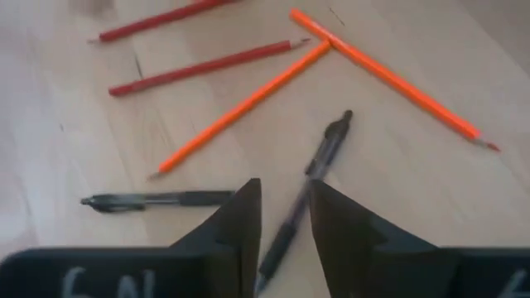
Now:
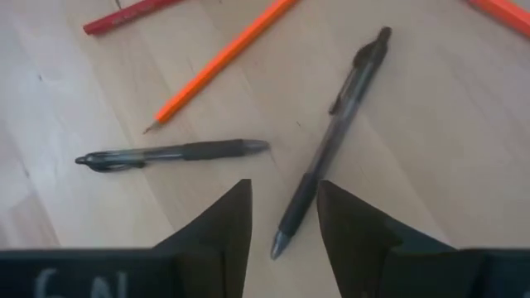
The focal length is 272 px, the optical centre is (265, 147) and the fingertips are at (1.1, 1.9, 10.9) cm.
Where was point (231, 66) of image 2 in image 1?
[226, 130]
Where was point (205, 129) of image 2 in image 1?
[200, 180]
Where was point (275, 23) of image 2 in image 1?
[266, 99]
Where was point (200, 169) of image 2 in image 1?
[193, 214]
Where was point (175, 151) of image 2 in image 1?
[172, 198]
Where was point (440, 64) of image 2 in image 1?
[389, 140]
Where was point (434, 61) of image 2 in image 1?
[384, 138]
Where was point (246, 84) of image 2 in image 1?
[237, 146]
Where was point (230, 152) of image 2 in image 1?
[220, 201]
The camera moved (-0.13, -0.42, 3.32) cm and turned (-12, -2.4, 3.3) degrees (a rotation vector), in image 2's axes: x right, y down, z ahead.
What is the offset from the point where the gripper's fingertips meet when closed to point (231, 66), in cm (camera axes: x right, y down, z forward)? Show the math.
In image 1: (226, 130)
Lens distortion: small
Corrected for the turn = (226, 130) rotated by (12, 2.4, -3.3) degrees = (234, 74)
Parallax in y = 74 − 66 = 8 px, too small to triangulate
Estimated depth ≈ 16.7 cm
Right of the camera = (x − centre x) × depth / focal length = (231 − 265) × 16.7 / 272 = -2.1 cm
Down from the camera = (y − centre y) × depth / focal length = (66 − 147) × 16.7 / 272 = -5.0 cm
Offset = (right, down, depth) − fingertips = (-2.1, -5.0, 16.7) − (1.1, 1.9, 10.9) = (-3.2, -6.9, 5.8) cm
Between the fingers? no
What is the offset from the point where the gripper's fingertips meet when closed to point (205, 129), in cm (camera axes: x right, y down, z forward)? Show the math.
In image 1: (200, 180)
Lens distortion: small
Corrected for the turn = (200, 180) rotated by (12, 2.4, -3.3) degrees = (213, 126)
Parallax in x = 213 − 205 = 8 px, too small to triangulate
Estimated depth ≈ 17.3 cm
Right of the camera = (x − centre x) × depth / focal length = (205 − 265) × 17.3 / 272 = -3.8 cm
Down from the camera = (y − centre y) × depth / focal length = (129 − 147) × 17.3 / 272 = -1.1 cm
Offset = (right, down, depth) − fingertips = (-3.8, -1.1, 17.3) − (1.1, 1.9, 10.9) = (-4.9, -3.0, 6.4) cm
Between the fingers? no
